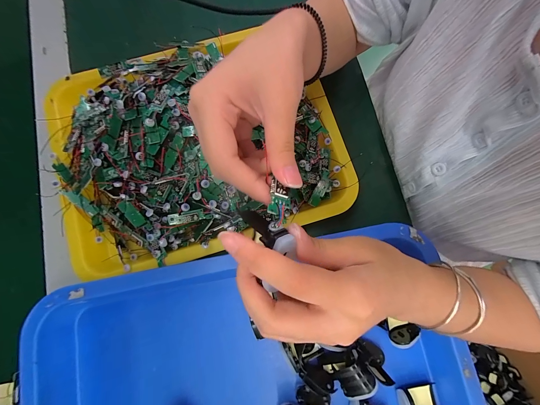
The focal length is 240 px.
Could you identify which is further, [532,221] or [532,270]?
[532,270]

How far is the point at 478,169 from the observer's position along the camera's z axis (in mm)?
201

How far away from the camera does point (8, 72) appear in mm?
597

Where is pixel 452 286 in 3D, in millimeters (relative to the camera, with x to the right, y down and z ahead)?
(140, 64, 188)

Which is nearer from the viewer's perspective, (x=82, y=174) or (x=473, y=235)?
(x=473, y=235)

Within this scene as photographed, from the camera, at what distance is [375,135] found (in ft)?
1.064

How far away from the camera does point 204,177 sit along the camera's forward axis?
0.246 metres

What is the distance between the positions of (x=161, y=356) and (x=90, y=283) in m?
0.118

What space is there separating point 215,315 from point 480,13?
1.186 feet

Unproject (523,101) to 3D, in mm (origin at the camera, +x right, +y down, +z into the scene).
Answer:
(163, -65, 157)

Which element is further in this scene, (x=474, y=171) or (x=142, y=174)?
(x=142, y=174)

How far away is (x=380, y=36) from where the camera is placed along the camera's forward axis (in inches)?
10.18

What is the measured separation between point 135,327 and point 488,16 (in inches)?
17.00

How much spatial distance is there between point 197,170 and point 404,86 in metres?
0.216

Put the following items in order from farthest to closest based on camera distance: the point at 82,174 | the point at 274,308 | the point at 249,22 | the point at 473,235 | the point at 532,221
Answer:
the point at 249,22
the point at 82,174
the point at 473,235
the point at 532,221
the point at 274,308

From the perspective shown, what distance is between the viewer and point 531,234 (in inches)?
7.52

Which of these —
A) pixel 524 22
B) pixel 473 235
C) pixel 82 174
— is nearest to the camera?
pixel 524 22

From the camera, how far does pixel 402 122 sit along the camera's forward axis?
0.816 ft

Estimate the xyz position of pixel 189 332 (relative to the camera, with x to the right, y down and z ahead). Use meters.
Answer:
(-0.096, 0.155, 0.290)

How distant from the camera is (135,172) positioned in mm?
257

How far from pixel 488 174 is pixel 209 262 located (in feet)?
0.856

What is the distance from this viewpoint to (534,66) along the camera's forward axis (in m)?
0.137

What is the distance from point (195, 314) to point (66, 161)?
0.229m
